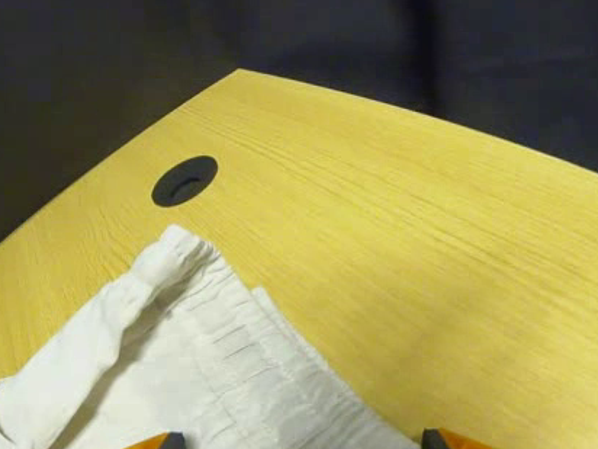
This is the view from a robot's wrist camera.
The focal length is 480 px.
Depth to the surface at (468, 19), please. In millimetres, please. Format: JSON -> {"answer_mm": 434}
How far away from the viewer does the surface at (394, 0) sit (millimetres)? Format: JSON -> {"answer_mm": 417}
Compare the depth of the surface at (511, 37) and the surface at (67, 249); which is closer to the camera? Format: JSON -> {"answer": "surface at (67, 249)"}
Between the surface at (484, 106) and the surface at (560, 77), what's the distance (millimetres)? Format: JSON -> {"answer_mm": 103}
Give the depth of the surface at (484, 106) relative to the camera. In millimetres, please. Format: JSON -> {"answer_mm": 500}
